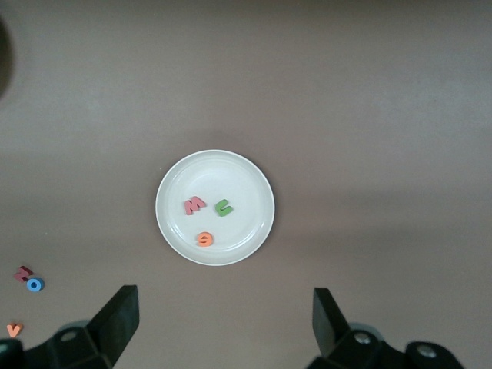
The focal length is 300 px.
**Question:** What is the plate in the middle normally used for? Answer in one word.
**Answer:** Serving

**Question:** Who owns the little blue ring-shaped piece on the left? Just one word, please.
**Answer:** Unknown

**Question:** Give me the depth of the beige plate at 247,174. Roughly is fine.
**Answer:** About 20 inches

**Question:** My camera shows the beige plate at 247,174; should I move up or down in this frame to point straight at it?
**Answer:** Up

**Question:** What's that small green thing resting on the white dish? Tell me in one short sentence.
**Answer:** It looks like a toy letter E.

